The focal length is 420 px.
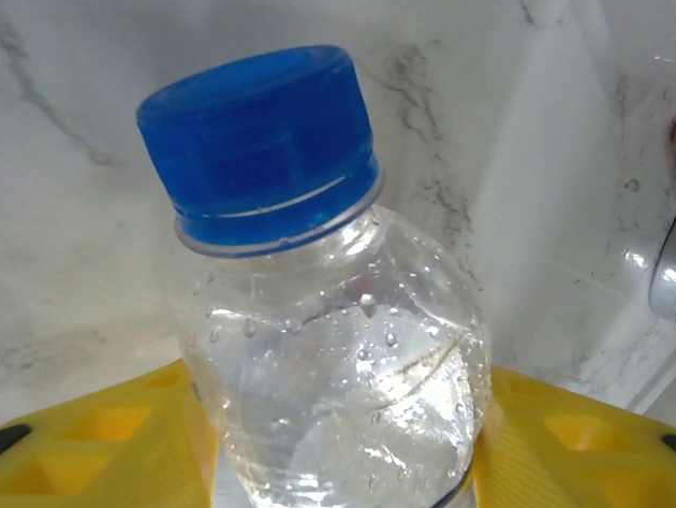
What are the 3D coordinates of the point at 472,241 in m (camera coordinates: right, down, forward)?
(0.045, -0.004, 0.142)

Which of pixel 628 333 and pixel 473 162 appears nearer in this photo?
pixel 473 162

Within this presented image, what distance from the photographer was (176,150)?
0.200ft

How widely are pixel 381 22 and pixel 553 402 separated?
81 mm

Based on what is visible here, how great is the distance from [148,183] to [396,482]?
0.231 feet

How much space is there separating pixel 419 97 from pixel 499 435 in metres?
0.076

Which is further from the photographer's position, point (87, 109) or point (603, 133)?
point (603, 133)

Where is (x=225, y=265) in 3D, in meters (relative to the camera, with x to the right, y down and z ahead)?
(-0.020, 0.002, 0.075)

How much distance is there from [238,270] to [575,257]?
170 millimetres

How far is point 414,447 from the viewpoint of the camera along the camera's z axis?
7.2 centimetres

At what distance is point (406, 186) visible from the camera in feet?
0.372

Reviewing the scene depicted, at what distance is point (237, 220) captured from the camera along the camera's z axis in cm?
6.6

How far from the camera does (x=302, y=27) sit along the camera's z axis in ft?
0.261

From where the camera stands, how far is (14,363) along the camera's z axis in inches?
3.21

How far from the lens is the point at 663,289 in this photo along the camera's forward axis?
0.848 feet

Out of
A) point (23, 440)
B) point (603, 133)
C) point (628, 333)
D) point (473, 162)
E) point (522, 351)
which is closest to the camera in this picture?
point (23, 440)

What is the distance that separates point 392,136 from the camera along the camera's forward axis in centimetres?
10.3
